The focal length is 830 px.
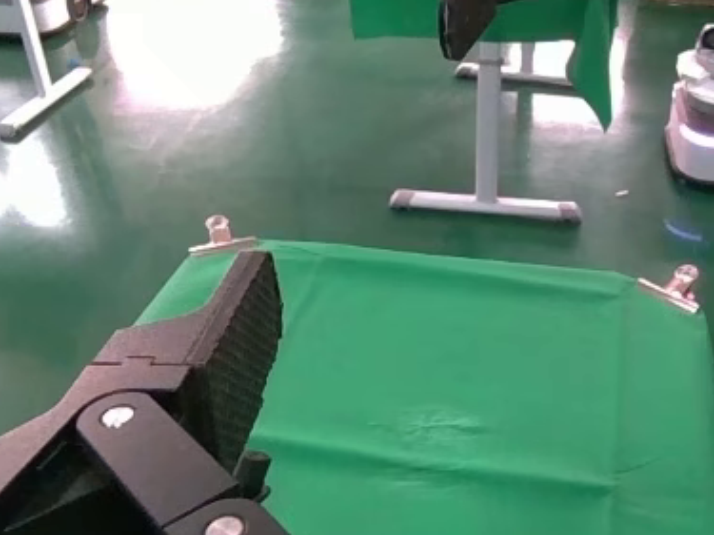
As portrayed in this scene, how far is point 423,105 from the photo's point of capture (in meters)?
2.947

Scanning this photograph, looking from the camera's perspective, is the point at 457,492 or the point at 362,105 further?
the point at 362,105

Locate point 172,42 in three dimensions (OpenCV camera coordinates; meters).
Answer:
(-0.734, -0.920, 3.509)

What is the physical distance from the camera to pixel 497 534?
656 millimetres

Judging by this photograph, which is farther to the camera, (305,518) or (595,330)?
(595,330)

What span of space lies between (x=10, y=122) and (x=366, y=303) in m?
2.342

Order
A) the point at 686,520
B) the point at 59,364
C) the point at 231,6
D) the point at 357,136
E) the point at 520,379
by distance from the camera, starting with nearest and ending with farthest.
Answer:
1. the point at 686,520
2. the point at 520,379
3. the point at 59,364
4. the point at 357,136
5. the point at 231,6

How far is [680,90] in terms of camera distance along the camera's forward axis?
94.48 inches

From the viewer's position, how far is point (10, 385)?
1.942 meters

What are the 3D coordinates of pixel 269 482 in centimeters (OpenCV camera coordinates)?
(-6.9, 17.9, 71.8)

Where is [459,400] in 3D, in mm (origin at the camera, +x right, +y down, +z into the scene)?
(98, 124, 776)

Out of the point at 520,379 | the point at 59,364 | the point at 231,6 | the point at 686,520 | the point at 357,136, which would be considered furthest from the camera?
the point at 231,6

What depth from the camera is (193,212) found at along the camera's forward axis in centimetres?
246.4

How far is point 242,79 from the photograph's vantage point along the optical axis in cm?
320.6

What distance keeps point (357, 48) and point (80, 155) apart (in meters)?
1.199

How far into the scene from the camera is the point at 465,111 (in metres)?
2.895

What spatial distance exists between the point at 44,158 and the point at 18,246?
0.480 meters

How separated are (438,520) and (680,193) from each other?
1983mm

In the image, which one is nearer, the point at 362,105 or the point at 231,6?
the point at 362,105

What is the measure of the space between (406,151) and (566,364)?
1944 millimetres

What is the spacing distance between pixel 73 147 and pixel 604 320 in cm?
230.9

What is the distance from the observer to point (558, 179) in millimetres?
2489

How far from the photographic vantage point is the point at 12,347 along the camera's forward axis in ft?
6.701
